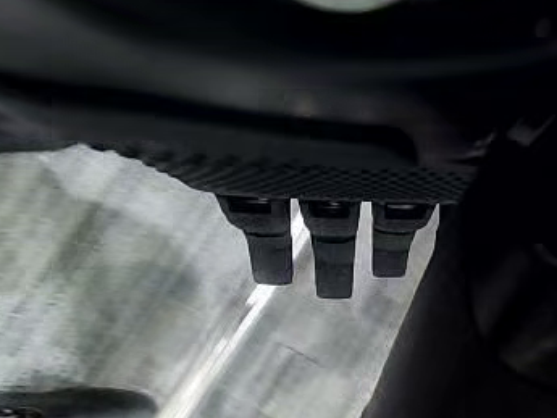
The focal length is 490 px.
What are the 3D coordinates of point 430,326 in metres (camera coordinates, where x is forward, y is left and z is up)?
(0.066, -0.021, -0.017)

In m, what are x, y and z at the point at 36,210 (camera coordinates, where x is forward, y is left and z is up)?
(0.611, 0.258, -0.008)

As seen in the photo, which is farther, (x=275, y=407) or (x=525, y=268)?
(x=275, y=407)

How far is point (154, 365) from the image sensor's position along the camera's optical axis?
23.82 inches

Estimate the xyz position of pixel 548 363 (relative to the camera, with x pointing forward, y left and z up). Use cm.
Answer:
(5.1, -3.1, -1.8)

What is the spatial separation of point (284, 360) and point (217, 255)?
163 millimetres

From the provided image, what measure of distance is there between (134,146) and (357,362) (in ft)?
2.083

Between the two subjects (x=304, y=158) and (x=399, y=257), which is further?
(x=399, y=257)

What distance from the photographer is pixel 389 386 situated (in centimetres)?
7.4

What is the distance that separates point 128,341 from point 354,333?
0.282 m

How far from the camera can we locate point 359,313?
2.185 feet

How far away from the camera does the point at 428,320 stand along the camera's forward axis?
0.066 metres

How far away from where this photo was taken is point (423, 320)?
0.068 metres

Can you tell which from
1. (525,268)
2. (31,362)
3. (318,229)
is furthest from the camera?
(31,362)

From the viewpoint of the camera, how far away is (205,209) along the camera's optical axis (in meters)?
0.634

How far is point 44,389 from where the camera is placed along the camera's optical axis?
1.916ft

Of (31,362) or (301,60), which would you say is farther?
(31,362)

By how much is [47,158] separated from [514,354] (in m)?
0.633

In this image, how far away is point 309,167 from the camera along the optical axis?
8.0cm

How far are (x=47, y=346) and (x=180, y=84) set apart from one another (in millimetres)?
609

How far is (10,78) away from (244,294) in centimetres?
46.6

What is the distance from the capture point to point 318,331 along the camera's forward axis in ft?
2.144

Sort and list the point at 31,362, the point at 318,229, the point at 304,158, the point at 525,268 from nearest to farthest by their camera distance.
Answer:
the point at 525,268
the point at 304,158
the point at 318,229
the point at 31,362
